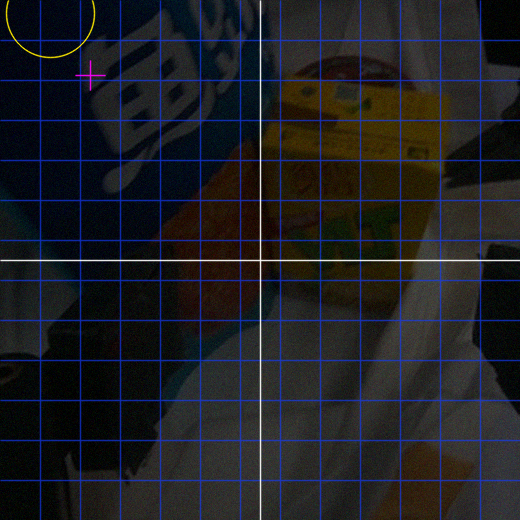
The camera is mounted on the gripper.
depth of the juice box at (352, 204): 7.1 in.
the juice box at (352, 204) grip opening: 2.4 in.
